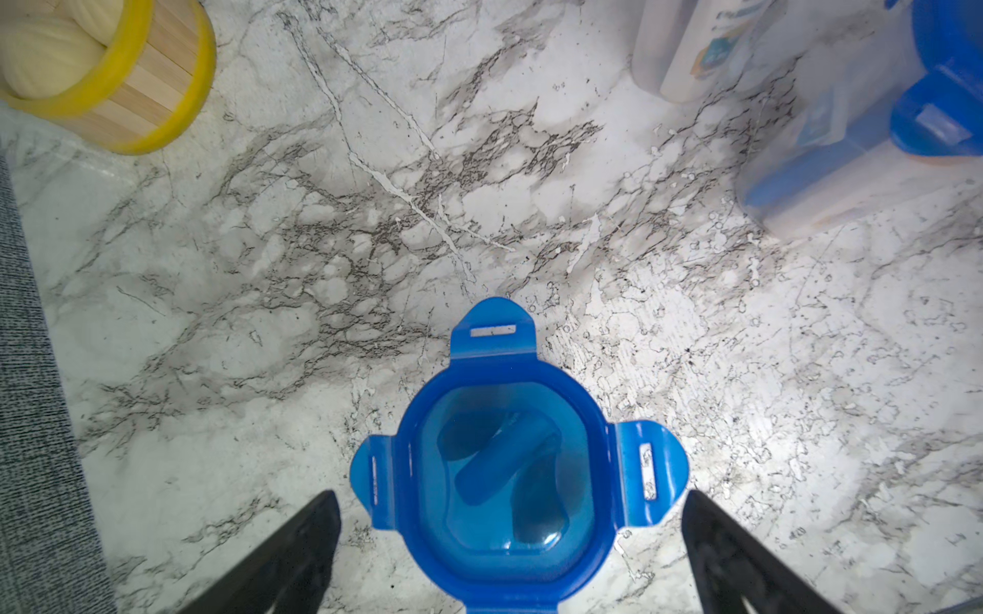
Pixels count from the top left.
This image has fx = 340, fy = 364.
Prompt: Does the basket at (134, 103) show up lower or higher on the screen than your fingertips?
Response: The basket at (134, 103) is higher in the picture.

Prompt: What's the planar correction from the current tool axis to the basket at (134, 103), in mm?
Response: It's 302 millimeters to the left and 104 millimeters up.

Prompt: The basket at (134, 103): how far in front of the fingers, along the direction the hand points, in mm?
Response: 263 millimeters in the pointing direction.

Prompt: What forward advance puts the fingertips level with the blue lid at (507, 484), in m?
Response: About 0.020 meters.

